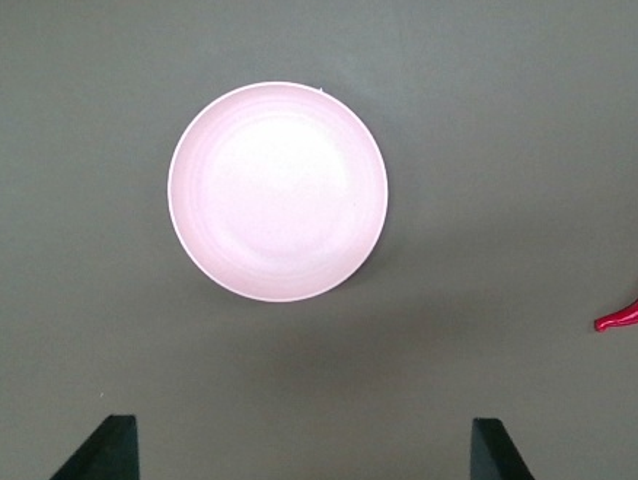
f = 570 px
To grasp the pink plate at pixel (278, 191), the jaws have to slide left.
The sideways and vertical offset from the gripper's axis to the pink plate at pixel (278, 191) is 4.9 cm left and 5.3 cm up.
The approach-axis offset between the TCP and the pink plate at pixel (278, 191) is 36.5 cm.
